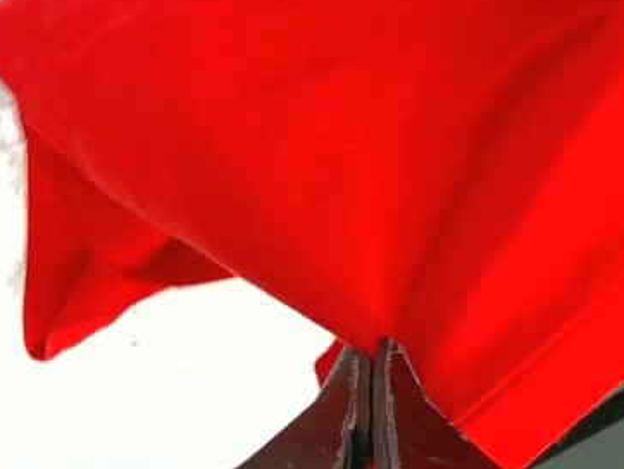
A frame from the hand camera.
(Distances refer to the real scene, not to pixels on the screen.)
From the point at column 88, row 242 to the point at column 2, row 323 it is 0.067 metres.
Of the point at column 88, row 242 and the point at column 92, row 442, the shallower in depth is the point at column 88, row 242.
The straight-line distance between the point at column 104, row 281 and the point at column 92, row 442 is 0.108 metres.
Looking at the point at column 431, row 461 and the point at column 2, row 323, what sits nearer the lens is the point at column 431, row 461.
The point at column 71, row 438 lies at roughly 0.315 metres from the camera.
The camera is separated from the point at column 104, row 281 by 0.250 metres.
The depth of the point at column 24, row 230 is 0.264 metres.
